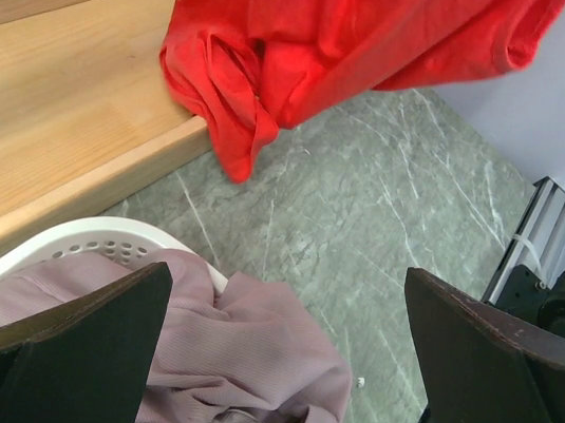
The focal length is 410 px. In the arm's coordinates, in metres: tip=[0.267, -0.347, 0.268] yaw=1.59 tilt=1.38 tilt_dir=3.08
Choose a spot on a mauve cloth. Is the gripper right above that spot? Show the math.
Mauve cloth: at (246, 397)
Where the gripper would land: (227, 333)
Offset right in the picture ≈ 0.013 m
Offset up in the picture ≈ -0.033 m
Picture right, in the arm's axes = (cos(yaw), sin(yaw)) = (cos(1.59), sin(1.59)) = (-0.019, 1.000)
Picture up, in the arm's axes = (-sin(yaw), cos(yaw)) = (-1.000, -0.019)
Move = offset right * picture right + offset up * picture up = 0.013 * (-0.019, 1.000) + (-0.033) * (-1.000, -0.019) = (0.033, 0.014) m
New position = tip + move = (0.267, -0.347) + (0.033, 0.014) = (0.300, -0.333) m
Length of the move = sqrt(0.033^2 + 0.014^2) = 0.036 m
Lined up (within 0.02 m)? 0.036 >= 0.02, so no
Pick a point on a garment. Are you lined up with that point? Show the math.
Garment: at (265, 49)
Where the gripper would land: (227, 333)
Offset right in the picture ≈ 0.014 m
Offset up in the picture ≈ 0.264 m
Picture right, in the arm's axes = (cos(yaw), sin(yaw)) = (cos(1.59), sin(1.59)) = (-0.019, 1.000)
Picture up, in the arm's axes = (-sin(yaw), cos(yaw)) = (-1.000, -0.019)
Move = offset right * picture right + offset up * picture up = 0.014 * (-0.019, 1.000) + 0.264 * (-1.000, -0.019) = (-0.264, 0.009) m
New position = tip + move = (0.267, -0.347) + (-0.264, 0.009) = (0.003, -0.338) m
Length of the move = sqrt((-0.264)^2 + 0.009^2) = 0.264 m
Lined up (within 0.02 m)? 0.264 >= 0.02, so no
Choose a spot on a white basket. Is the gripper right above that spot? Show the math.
White basket: at (125, 239)
Where the gripper would land: (227, 333)
Offset right in the picture ≈ -0.070 m
Offset up in the picture ≈ 0.077 m
Picture right, in the arm's axes = (cos(yaw), sin(yaw)) = (cos(1.59), sin(1.59)) = (-0.019, 1.000)
Picture up, in the arm's axes = (-sin(yaw), cos(yaw)) = (-1.000, -0.019)
Move = offset right * picture right + offset up * picture up = -0.070 * (-0.019, 1.000) + 0.077 * (-1.000, -0.019) = (-0.076, -0.071) m
New position = tip + move = (0.267, -0.347) + (-0.076, -0.071) = (0.191, -0.418) m
Length of the move = sqrt((-0.076)^2 + (-0.071)^2) = 0.104 m
Lined up (within 0.02 m)? 0.104 >= 0.02, so no
